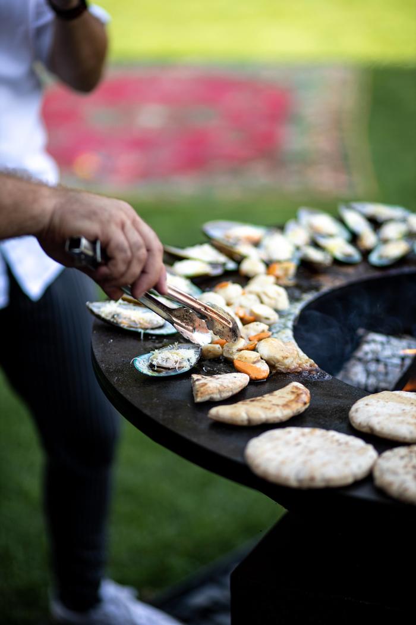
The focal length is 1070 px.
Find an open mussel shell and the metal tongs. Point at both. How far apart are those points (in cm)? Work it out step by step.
Open mussel shell: pixel (131, 317), depth ≈ 118.8 cm
Metal tongs: pixel (178, 315), depth ≈ 112.0 cm
Difference across the image ≈ 5.4 cm
Depth difference = 118.8 - 112.0 = 6.8 cm
Total distance = sqrt(difference across the image^2 + depth difference^2) = sqrt(5.4^2 + 6.8^2) = 8.7 cm
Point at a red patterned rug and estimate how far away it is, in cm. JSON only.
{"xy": [208, 130], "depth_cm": 460.8}
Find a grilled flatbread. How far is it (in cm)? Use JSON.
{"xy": [309, 458], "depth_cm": 94.2}
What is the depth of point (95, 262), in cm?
101.0
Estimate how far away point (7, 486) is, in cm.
204.1
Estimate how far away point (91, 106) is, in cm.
491.7
